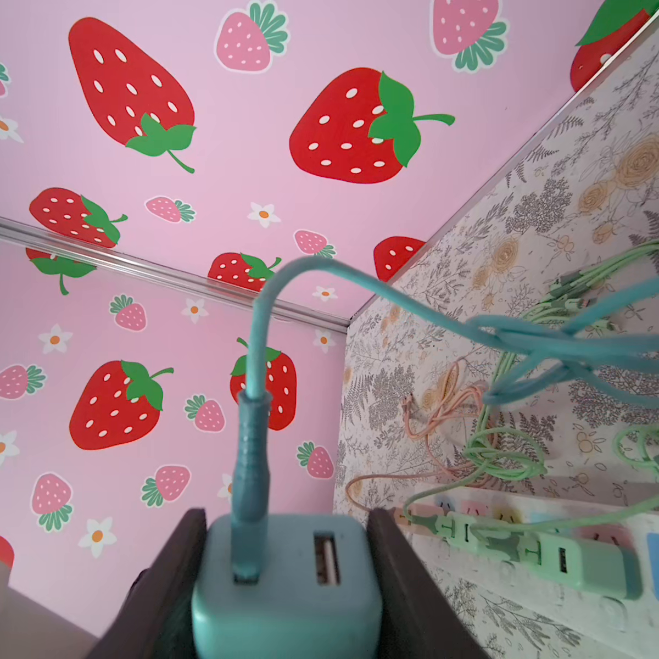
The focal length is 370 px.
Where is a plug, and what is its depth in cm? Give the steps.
Pixel: (311, 607)
Edge pixels: (194, 587), (378, 587)
Apparent size = 378 − 194 = 184 px
True size ≈ 3.8 cm
Depth = focal length × true size / apparent size = 370 × 3.8 / 184 = 7.6 cm
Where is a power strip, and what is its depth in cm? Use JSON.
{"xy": [641, 623], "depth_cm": 21.8}
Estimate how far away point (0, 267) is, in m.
0.81
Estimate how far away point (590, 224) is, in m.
0.34
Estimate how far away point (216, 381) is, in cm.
86.0
